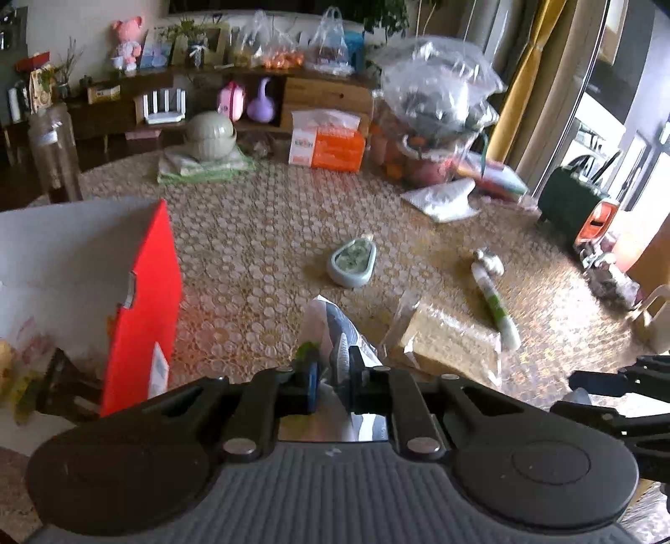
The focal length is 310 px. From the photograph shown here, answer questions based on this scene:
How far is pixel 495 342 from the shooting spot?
0.992 ft

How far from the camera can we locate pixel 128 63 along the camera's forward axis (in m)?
1.255

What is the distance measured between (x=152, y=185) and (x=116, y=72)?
5.571 feet

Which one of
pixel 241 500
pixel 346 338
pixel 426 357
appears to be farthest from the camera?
pixel 426 357

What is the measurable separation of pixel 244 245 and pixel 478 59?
0.470 metres

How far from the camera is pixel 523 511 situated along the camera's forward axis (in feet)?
0.115

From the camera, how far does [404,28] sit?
1.284m

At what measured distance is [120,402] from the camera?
13.3 cm

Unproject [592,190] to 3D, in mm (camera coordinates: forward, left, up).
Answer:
(473, -554, 188)

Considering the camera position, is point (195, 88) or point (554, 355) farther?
point (195, 88)

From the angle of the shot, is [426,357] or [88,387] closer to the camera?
[88,387]

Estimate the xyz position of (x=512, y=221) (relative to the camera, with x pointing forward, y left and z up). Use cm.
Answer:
(57.7, -38.1, 12.3)

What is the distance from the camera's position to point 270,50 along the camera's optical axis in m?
1.332

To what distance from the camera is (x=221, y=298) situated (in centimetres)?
31.0

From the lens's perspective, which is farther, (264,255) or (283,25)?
(283,25)

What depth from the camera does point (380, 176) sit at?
22.79 inches

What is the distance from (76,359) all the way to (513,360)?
1.490ft

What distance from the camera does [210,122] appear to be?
0.448m

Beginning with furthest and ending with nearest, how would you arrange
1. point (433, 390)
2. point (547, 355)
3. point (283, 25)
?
1. point (283, 25)
2. point (547, 355)
3. point (433, 390)

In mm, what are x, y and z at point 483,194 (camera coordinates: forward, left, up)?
(630, -340, 191)

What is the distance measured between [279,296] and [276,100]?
1568 millimetres

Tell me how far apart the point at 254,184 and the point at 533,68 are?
1715 mm

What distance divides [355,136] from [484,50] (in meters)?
1.457
